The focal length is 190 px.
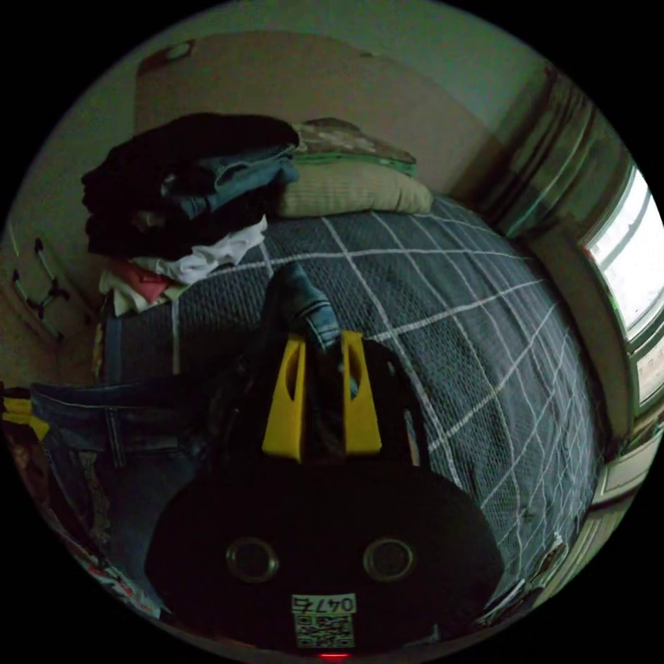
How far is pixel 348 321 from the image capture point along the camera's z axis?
0.37 meters

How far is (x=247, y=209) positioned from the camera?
33.8 centimetres

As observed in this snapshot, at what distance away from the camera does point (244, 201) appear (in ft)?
1.05
